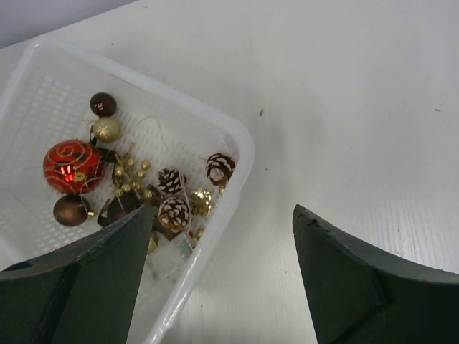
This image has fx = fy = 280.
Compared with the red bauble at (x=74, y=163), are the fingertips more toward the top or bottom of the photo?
Bottom.
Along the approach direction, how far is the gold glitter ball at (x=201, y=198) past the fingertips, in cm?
Approx. 13.1 cm.
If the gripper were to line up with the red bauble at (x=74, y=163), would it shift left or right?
Left.
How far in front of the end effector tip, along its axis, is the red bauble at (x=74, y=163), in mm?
Approx. 164 mm.
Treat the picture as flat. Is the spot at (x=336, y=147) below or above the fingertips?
Above.
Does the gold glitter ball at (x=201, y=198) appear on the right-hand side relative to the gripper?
No.
